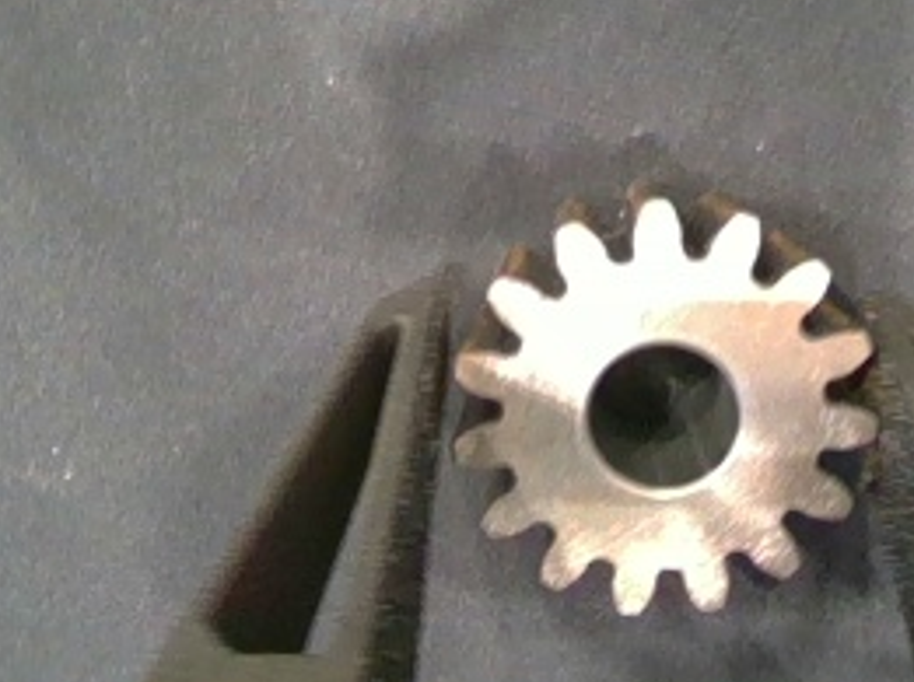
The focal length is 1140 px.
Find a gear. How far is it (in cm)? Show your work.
Pixel: (667, 424)
Edges: (665, 201), (665, 568)
Span in the image = 568 - 201 = 367 px
Physical span ~ 3.6 cm
Depth = focal length * physical span / span in the image = 1140 * 3.6 / 367 = 11.2 cm
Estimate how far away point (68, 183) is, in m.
0.130
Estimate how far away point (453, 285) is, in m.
0.132
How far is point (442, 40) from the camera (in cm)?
12.6
